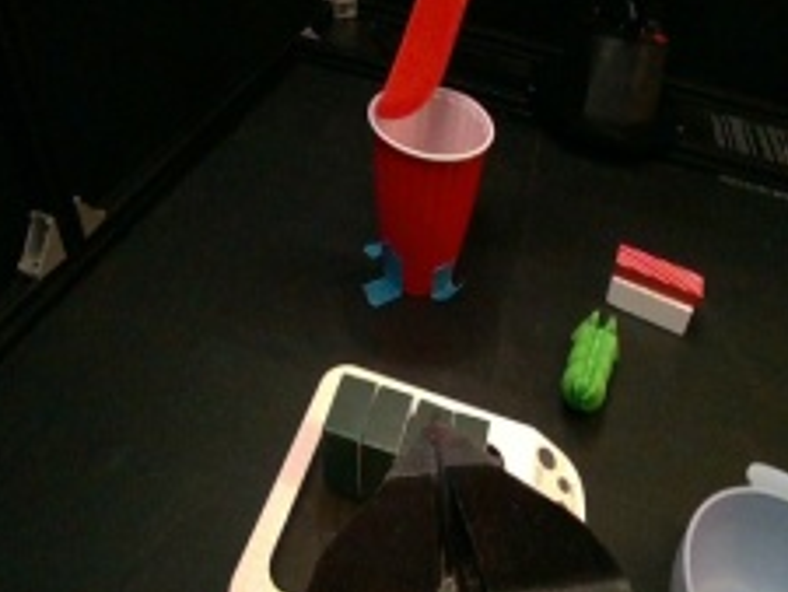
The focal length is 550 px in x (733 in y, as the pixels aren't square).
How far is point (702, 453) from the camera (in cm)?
39.9
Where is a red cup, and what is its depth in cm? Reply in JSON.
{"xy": [429, 162], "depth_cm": 40.2}
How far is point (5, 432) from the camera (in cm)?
35.8
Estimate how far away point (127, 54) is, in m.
0.484
